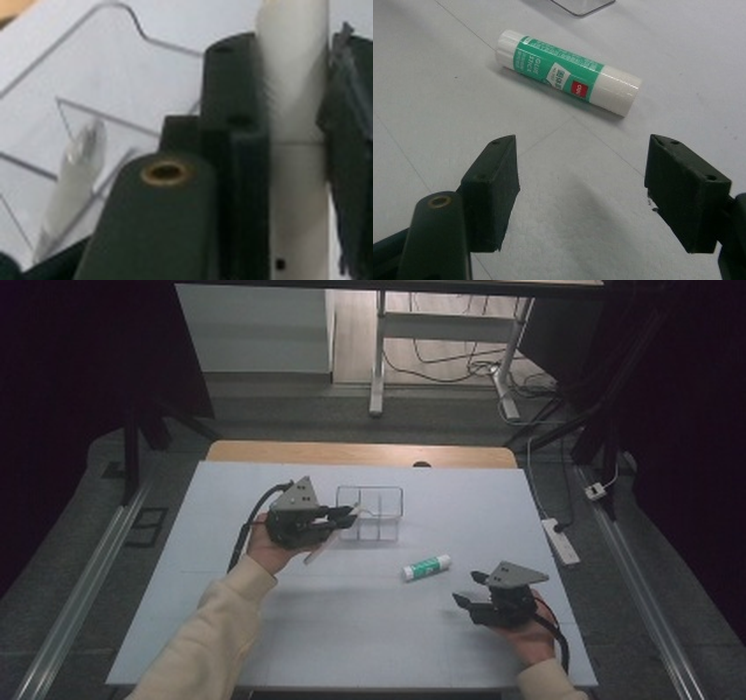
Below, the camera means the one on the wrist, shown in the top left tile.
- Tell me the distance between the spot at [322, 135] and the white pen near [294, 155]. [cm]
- I get 0.6 cm.
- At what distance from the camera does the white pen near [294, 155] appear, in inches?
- It's roughly 3.8 in from the lens.
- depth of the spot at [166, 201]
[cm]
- 7.4 cm from the camera.
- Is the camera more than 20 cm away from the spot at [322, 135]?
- no
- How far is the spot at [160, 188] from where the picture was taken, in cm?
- Depth: 7.7 cm.
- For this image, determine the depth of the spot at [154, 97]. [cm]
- Roughly 28.2 cm.
